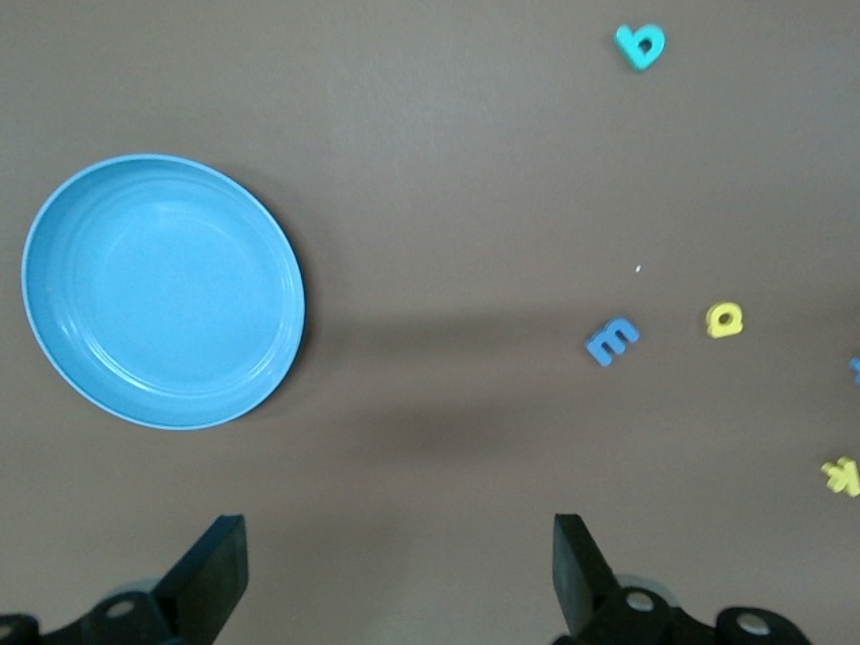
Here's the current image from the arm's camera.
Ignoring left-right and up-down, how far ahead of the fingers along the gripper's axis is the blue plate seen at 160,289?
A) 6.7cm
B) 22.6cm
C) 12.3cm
B
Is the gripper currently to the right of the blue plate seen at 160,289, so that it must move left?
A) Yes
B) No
A
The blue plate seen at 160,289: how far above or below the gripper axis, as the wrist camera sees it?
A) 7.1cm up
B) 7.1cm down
A
